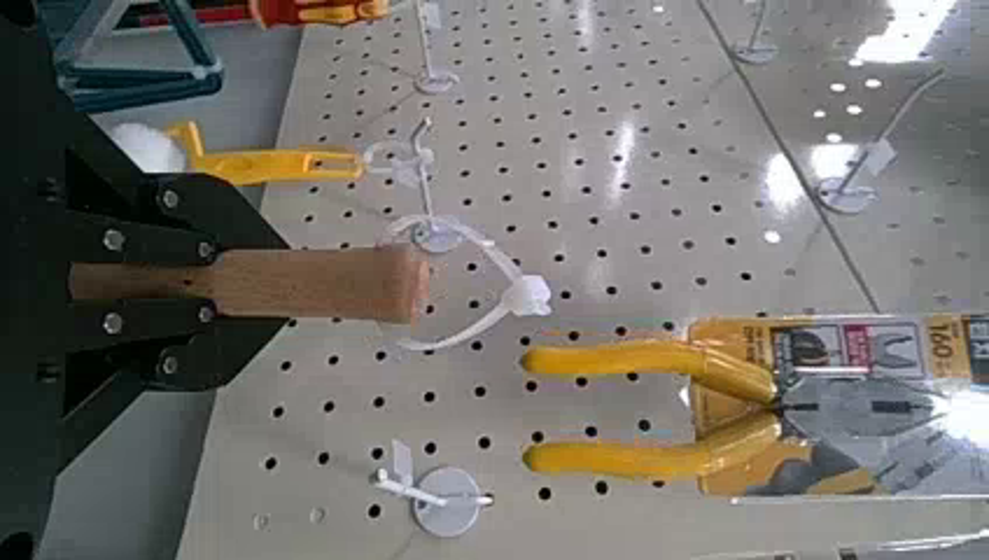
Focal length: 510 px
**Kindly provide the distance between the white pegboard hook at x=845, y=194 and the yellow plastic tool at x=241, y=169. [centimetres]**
Somewhere around 39.3 cm.

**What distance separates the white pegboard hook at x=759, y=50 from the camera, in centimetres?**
Estimated at 44.4 cm.

